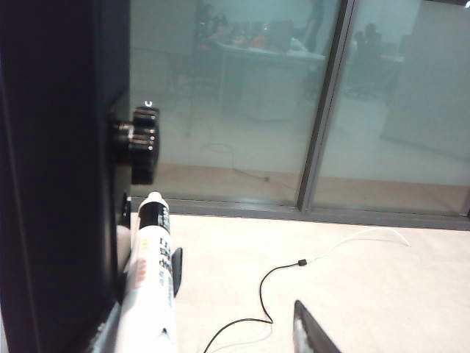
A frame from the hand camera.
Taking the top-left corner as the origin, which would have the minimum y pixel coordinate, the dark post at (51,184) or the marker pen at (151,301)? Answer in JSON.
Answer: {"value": "the dark post"}
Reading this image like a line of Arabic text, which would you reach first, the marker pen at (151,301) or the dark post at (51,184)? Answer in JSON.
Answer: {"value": "the marker pen"}
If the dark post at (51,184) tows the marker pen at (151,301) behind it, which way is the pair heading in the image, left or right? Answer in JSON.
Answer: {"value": "left"}
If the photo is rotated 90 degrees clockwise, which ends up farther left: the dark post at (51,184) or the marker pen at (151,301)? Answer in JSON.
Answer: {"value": "the marker pen"}
